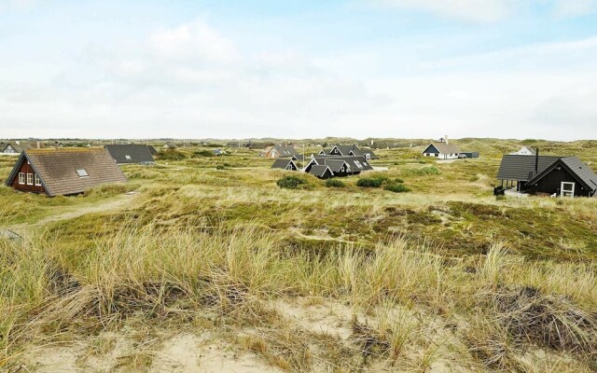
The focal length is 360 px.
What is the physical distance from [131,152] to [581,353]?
79.2 m

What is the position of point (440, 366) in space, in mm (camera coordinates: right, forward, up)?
(1376, 3453, -1737)

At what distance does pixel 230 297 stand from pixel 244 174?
151 ft

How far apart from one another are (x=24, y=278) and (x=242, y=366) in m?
3.29

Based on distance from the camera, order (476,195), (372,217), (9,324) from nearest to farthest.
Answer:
1. (9,324)
2. (372,217)
3. (476,195)

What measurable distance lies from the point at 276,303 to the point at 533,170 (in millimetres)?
40914

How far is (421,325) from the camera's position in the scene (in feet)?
13.4

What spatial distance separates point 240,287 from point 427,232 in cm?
1664

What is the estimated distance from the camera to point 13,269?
4.81 m

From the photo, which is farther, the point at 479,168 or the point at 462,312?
the point at 479,168

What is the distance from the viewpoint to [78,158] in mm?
34062

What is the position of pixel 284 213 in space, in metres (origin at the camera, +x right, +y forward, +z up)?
(-0.98, 24.14, -1.80)

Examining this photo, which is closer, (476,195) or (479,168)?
(476,195)

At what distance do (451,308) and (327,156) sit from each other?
6226 centimetres

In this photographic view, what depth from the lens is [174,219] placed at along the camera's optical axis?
22156mm

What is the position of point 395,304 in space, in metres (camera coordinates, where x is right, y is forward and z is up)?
(1.25, 4.63, -1.53)

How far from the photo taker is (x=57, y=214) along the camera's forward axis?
22.9 metres

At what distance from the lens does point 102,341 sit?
3.51 m

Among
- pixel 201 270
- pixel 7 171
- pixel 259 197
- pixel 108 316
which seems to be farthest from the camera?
pixel 7 171

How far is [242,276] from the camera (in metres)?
4.89

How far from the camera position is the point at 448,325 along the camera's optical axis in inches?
167

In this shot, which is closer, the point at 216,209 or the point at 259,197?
the point at 216,209

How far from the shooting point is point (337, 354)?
11.6 ft
